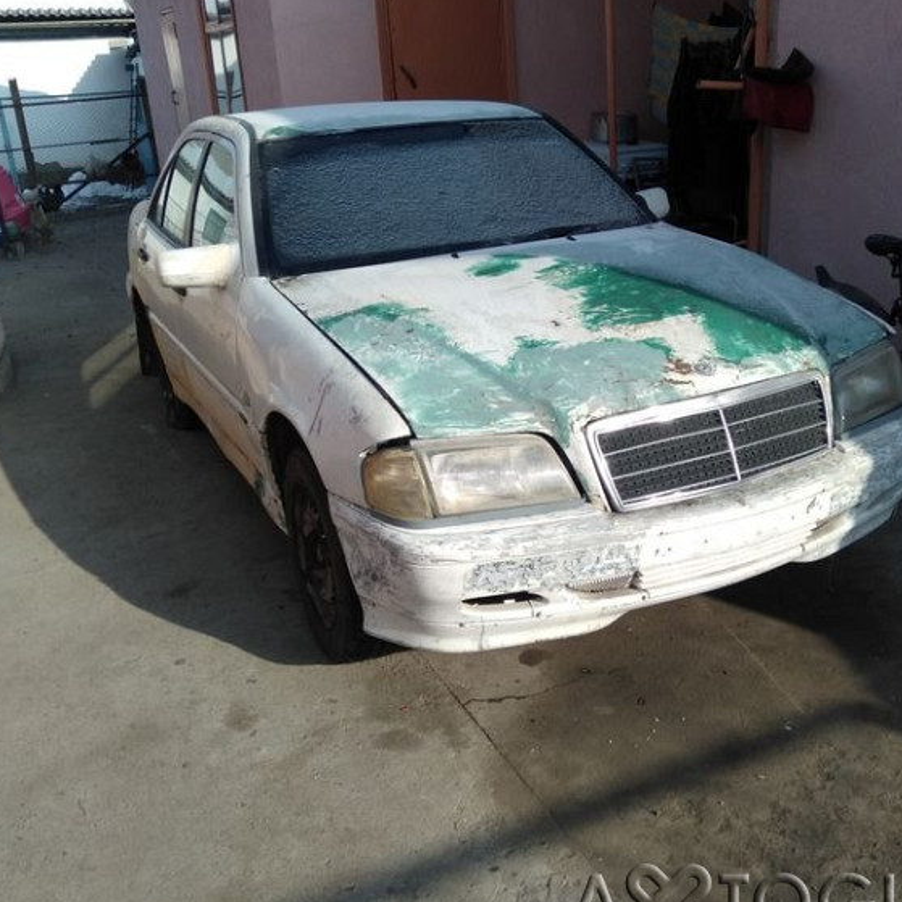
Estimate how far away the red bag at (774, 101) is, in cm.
553.1
